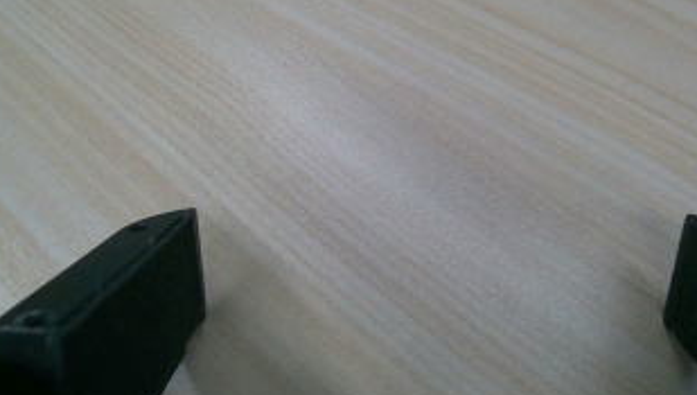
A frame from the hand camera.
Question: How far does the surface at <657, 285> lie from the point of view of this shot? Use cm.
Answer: approx. 9.6 centimeters

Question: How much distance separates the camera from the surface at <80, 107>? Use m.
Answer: approx. 0.127 meters

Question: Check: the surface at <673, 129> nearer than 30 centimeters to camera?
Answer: yes

